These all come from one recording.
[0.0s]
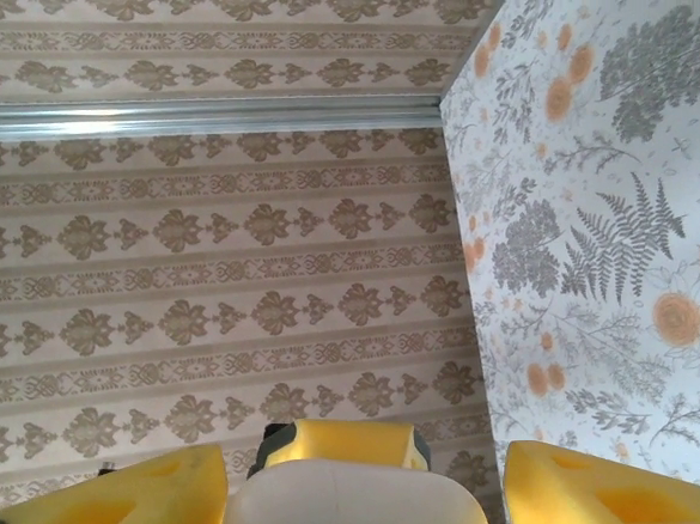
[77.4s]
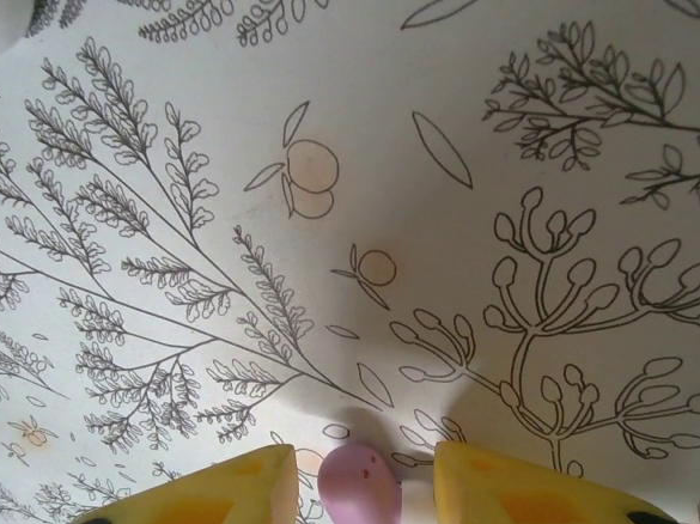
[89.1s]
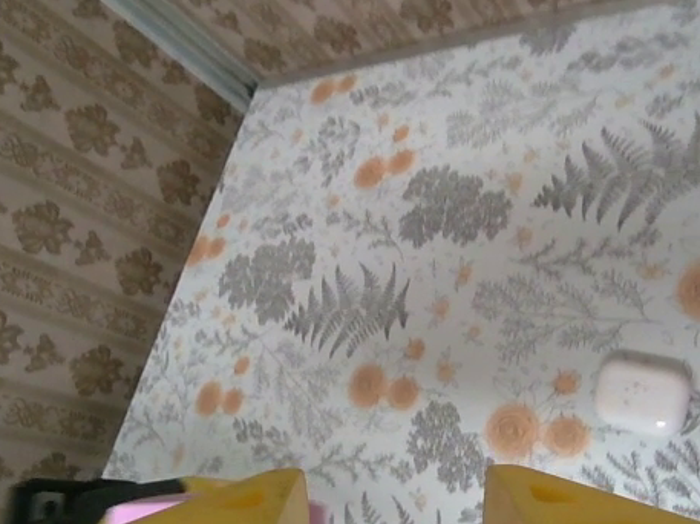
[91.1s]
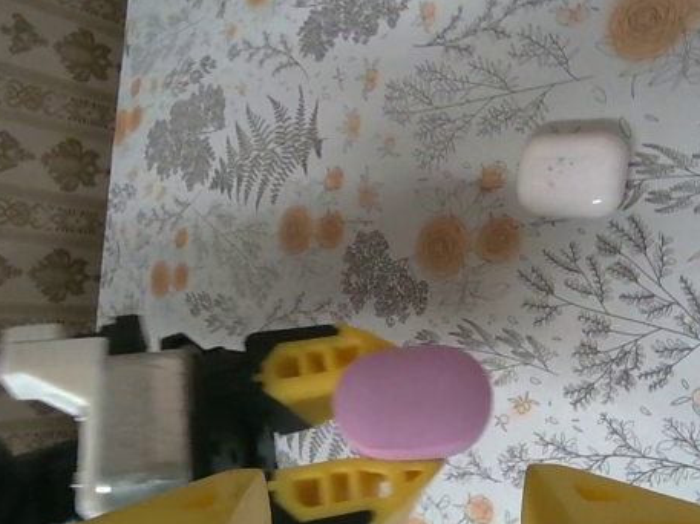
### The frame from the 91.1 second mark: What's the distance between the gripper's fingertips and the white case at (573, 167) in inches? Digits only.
9.9

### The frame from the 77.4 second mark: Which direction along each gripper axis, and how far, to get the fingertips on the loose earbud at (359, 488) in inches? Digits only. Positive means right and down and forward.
[-0.1, 0.2, 0.0]

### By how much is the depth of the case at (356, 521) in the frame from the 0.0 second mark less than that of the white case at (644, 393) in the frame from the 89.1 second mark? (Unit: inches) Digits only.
12.1

